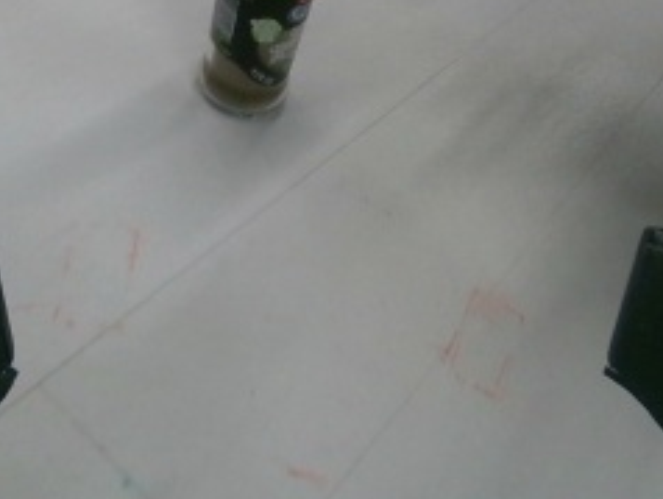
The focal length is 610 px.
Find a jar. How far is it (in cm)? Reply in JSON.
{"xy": [254, 43], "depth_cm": 23.7}
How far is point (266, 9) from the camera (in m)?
0.225
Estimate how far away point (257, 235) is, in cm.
24.2
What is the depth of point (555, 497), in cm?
21.6
